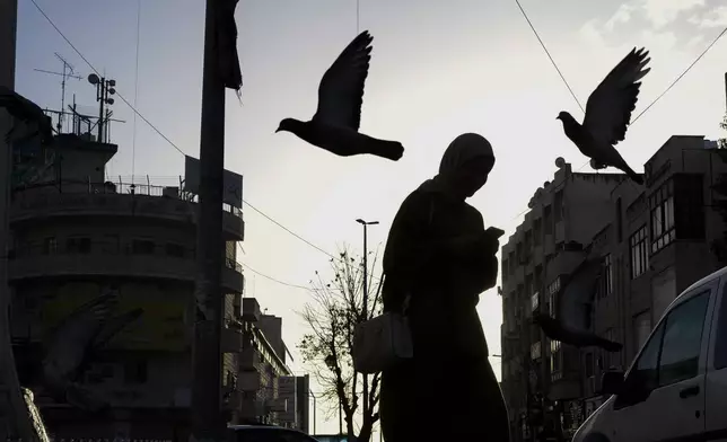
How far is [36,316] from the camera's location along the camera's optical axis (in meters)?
56.4

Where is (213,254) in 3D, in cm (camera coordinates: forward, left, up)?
(930, 118, -26)

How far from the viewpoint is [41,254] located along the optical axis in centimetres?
5828

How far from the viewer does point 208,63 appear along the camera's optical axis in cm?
950

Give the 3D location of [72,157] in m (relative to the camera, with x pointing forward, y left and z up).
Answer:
(68.81, 16.98, 3.72)

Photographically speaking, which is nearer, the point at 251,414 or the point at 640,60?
the point at 640,60

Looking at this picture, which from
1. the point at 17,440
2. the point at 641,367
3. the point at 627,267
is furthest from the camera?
the point at 627,267

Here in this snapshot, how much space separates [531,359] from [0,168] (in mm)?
60910

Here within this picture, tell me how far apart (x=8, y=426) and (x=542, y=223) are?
6277cm

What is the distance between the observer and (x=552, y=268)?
207 feet

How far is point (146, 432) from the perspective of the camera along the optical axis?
188 feet

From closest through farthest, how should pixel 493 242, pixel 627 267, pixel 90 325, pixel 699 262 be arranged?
pixel 493 242 < pixel 90 325 < pixel 699 262 < pixel 627 267

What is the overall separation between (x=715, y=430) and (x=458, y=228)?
7.16 feet

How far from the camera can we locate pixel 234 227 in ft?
207

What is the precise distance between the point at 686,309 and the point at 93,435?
51.5m

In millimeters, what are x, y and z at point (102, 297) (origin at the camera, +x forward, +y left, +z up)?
(11406, 2530, -738)

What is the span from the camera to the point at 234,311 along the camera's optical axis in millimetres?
75500

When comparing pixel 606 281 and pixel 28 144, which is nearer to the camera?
pixel 28 144

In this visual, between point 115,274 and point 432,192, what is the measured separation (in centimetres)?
5324

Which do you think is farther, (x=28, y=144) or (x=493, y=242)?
(x=28, y=144)

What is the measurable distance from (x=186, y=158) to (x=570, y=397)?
23.4 m

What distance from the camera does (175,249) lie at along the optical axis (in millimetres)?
60375

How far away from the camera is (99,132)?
7056cm
